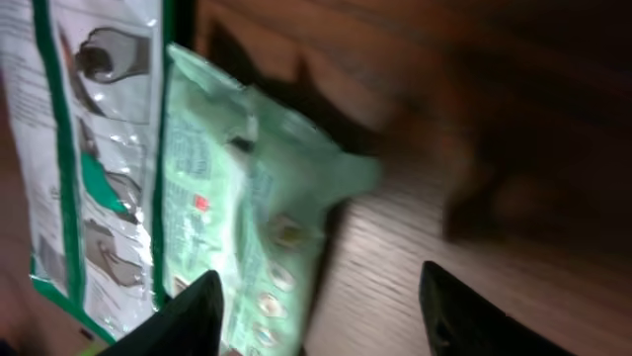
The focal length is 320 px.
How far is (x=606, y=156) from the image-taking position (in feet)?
0.267

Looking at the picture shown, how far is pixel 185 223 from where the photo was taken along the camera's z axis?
0.424 ft

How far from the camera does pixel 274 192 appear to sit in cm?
9.4

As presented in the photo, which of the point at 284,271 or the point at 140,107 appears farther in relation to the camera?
the point at 140,107

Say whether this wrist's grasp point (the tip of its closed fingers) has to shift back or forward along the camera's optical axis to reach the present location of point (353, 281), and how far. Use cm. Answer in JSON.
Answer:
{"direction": "forward", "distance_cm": 3.3}

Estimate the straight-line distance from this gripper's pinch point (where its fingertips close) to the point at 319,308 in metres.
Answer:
0.050

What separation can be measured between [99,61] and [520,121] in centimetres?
14.8

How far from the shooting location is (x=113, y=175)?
14.1cm

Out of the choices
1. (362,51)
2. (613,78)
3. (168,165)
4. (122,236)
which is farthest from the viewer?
(122,236)

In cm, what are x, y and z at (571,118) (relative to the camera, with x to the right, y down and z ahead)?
(6.7, -1.5, 8.2)

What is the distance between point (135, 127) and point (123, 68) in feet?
0.075

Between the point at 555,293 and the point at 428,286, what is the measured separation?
4.3 centimetres

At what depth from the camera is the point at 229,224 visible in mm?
113

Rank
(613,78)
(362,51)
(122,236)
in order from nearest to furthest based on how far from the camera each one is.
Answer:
(613,78) → (362,51) → (122,236)

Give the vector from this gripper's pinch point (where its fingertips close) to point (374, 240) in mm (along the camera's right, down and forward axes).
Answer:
(23, -11, 23)

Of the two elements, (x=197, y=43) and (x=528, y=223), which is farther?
(x=197, y=43)

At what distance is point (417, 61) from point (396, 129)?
0.82 inches

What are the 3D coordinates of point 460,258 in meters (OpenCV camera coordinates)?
(0.049, 0.027, 0.106)

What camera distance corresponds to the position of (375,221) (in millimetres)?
115

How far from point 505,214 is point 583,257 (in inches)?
0.90

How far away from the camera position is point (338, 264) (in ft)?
0.421

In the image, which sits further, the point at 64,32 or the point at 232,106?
the point at 64,32

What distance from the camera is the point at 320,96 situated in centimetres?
11.1

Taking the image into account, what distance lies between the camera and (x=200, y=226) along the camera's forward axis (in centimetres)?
12.5

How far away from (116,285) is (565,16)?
0.714 feet

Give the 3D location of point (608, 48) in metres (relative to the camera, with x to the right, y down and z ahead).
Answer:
(0.070, -0.030, 0.075)

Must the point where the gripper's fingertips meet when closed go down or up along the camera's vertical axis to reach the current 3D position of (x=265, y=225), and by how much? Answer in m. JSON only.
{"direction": "up", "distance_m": 0.020}
